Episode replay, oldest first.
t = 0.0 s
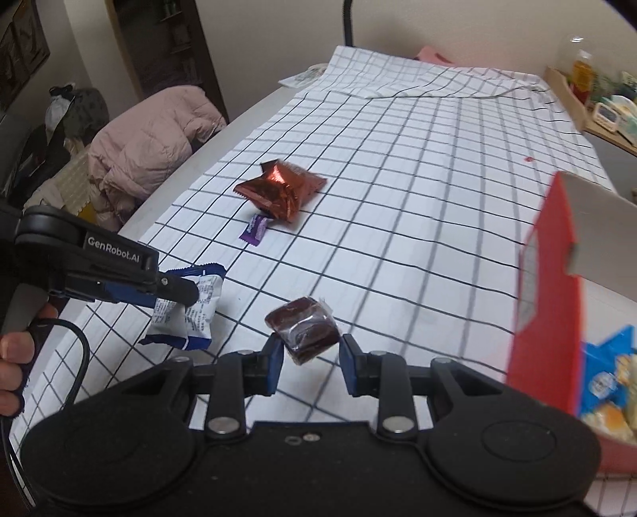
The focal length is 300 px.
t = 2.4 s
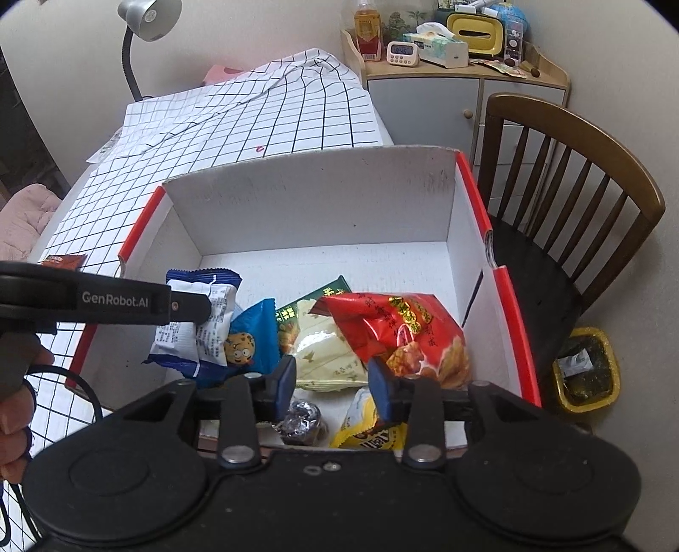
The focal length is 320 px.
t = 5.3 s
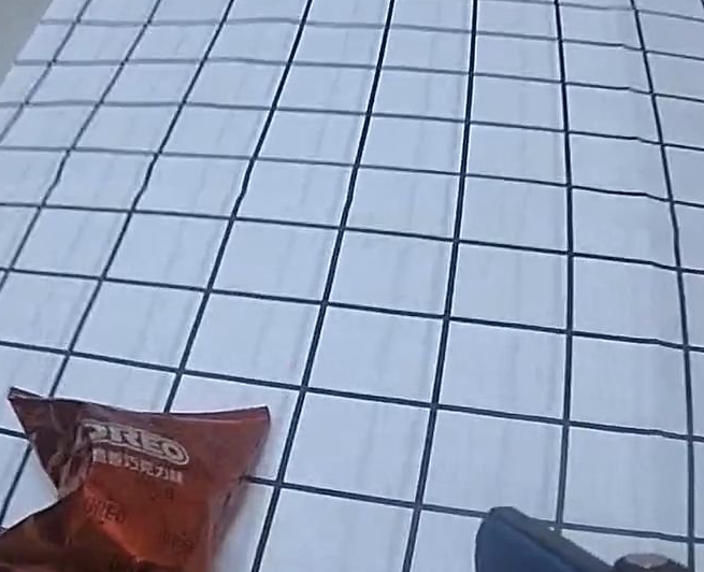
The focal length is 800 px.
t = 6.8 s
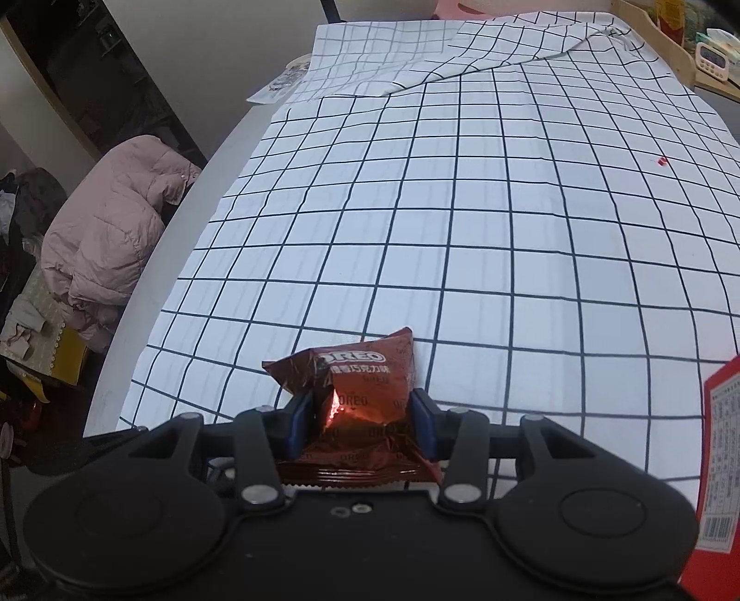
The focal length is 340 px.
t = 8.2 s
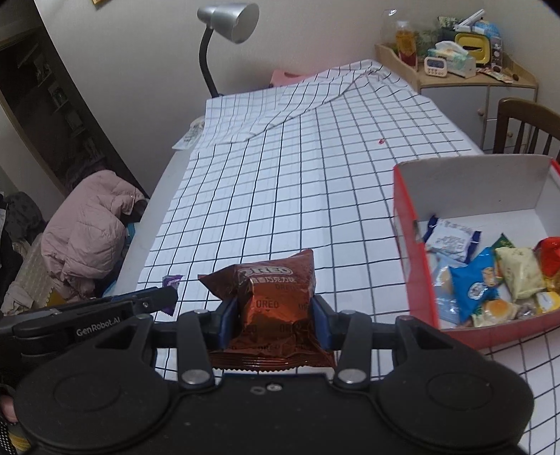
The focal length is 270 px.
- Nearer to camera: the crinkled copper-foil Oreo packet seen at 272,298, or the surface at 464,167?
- the crinkled copper-foil Oreo packet seen at 272,298
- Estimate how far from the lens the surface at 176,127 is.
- 107.9 cm
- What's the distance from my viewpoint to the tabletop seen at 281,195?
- 50.0 cm
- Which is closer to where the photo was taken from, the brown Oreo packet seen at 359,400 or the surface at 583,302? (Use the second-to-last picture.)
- the brown Oreo packet seen at 359,400
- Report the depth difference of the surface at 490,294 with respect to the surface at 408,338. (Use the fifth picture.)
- 15.7 cm
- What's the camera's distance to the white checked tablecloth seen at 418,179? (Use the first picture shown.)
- 36.2 cm
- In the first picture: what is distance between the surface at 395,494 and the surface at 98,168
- 118.2 cm
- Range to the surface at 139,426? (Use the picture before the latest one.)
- 24.6 cm
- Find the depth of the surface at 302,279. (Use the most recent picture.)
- 13.7 cm
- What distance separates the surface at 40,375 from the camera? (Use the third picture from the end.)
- 30.0 cm
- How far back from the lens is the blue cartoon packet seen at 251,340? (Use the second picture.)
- 23.2 cm
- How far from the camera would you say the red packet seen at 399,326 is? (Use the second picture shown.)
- 17.5 cm
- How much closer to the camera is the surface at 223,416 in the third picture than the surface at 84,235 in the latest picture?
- 56.1 cm
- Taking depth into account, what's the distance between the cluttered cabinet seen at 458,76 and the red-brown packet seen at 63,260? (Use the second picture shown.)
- 89.7 cm
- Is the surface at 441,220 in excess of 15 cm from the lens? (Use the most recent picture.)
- yes
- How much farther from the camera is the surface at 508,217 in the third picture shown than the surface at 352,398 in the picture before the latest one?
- 21.4 cm
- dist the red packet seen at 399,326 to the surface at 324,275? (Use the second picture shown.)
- 14.6 cm
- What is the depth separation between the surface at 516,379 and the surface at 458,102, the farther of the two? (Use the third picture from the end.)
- 9.9 cm
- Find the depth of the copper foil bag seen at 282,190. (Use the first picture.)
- 31.1 cm
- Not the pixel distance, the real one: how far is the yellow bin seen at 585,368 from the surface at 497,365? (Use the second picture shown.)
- 83.6 cm
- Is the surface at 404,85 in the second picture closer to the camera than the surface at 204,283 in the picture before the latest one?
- no
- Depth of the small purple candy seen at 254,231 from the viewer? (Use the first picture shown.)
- 33.1 cm
